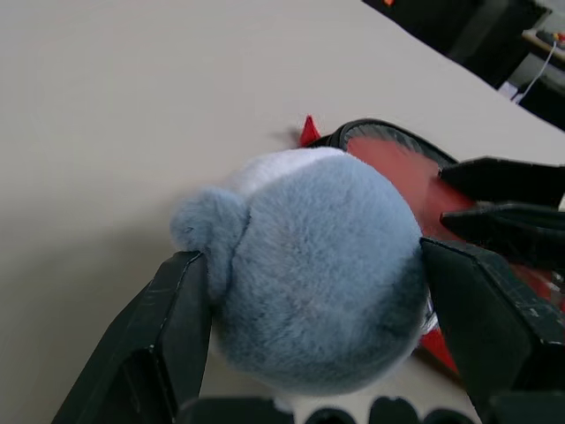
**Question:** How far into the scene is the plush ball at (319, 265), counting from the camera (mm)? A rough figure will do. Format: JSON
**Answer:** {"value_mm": 86}

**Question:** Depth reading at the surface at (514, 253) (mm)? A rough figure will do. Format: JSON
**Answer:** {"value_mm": 146}

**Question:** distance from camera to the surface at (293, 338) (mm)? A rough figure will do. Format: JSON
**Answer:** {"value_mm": 84}

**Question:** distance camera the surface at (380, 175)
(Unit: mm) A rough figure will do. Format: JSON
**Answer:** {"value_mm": 108}

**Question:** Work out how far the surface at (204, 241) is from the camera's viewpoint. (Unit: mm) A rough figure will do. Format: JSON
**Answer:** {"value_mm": 88}

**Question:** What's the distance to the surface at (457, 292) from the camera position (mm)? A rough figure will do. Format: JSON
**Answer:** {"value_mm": 81}

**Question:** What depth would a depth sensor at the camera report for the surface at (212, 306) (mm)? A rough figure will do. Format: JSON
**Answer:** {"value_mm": 88}

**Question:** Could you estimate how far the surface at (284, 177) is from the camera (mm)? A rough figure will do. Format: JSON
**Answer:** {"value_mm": 95}

